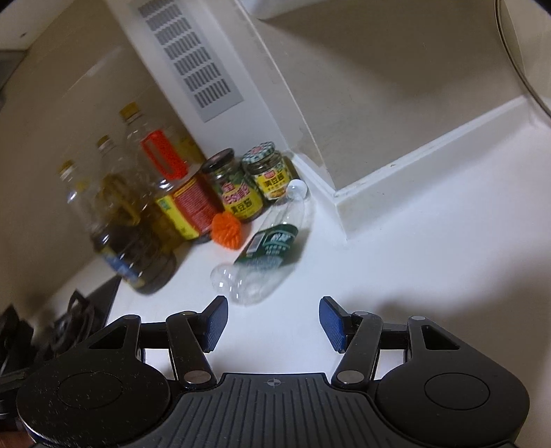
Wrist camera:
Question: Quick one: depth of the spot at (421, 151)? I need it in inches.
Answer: 10.6 in

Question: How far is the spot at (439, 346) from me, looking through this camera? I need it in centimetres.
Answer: 6.6 cm

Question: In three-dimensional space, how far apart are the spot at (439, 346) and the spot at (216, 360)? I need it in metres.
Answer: 0.250 m

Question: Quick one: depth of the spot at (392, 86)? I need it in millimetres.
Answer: 233 mm

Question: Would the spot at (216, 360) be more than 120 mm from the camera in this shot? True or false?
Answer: True

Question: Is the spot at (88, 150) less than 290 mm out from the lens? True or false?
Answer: False

